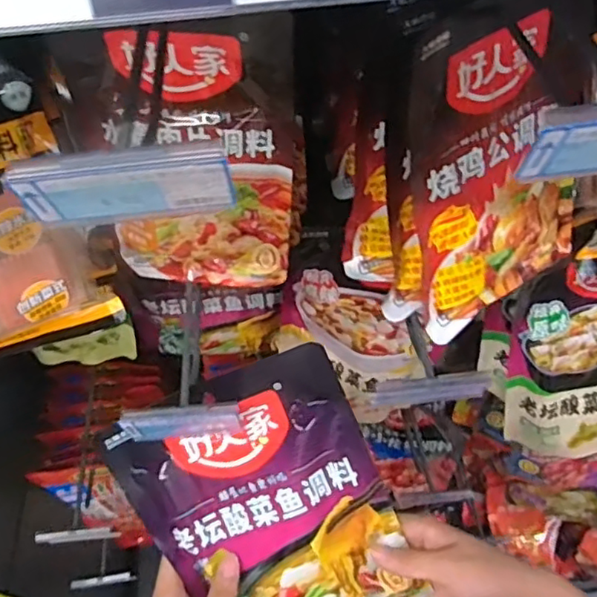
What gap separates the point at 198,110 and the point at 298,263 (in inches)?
9.32

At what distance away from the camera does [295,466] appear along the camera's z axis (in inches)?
18.83

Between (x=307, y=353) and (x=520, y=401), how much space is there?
0.317m

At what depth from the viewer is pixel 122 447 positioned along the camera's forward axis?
469mm

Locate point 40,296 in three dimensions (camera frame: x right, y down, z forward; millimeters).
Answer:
(-203, -6, 460)

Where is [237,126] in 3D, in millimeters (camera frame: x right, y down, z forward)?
(-45, -125, 409)

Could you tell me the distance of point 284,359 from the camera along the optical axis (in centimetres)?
45.5

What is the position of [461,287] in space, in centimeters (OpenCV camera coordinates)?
(11.9, -1.3, 45.0)

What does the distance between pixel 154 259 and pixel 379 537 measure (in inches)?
11.35

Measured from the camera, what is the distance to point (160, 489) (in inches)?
19.03

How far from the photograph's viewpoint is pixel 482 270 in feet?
1.465

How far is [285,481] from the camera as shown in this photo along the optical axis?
18.87 inches

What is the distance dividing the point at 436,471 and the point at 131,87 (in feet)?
2.420

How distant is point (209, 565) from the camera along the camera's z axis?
49.4 cm

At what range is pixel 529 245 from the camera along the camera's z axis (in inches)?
18.50

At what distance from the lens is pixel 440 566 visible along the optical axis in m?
0.501

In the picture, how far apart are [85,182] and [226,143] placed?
0.209 metres

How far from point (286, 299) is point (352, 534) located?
0.243 m

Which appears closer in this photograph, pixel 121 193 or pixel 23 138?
pixel 121 193
